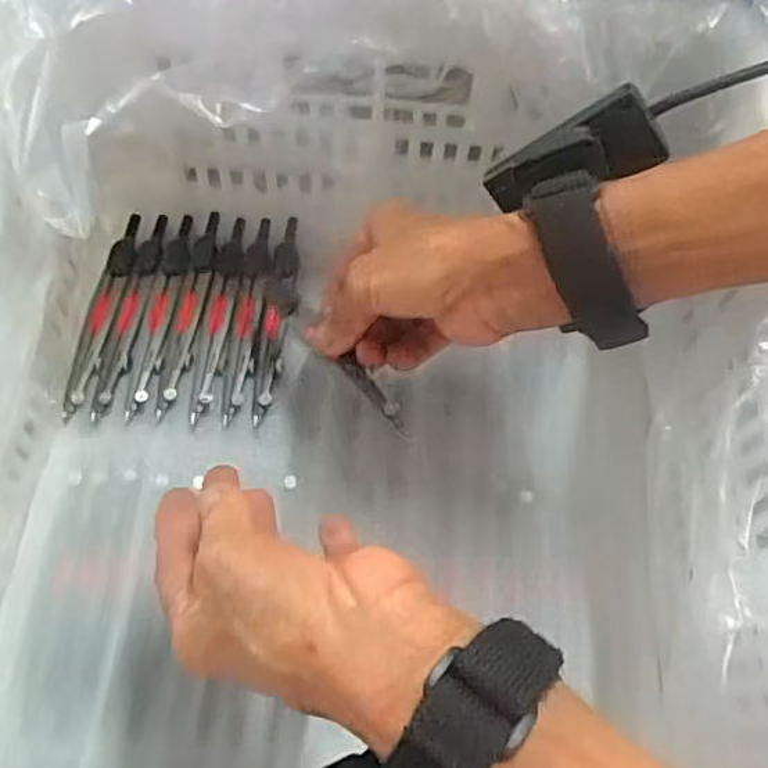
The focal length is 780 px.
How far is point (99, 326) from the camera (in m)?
0.43
